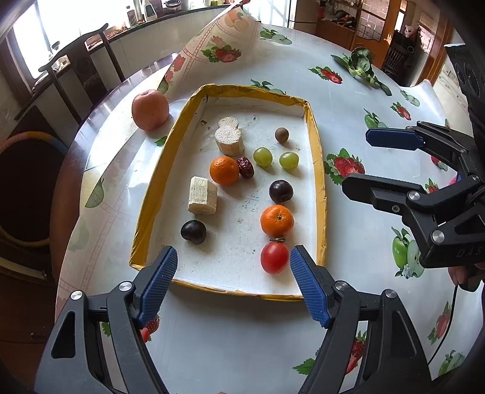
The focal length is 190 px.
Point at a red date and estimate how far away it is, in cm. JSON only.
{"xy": [245, 167], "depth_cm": 22.6}
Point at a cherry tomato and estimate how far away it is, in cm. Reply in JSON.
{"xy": [274, 258], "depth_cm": 16.9}
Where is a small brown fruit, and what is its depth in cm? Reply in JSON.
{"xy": [281, 134], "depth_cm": 25.6}
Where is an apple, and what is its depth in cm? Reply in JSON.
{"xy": [150, 110], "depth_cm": 25.8}
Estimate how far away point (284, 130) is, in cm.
25.4
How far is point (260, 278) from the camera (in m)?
0.184
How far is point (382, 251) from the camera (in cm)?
18.5
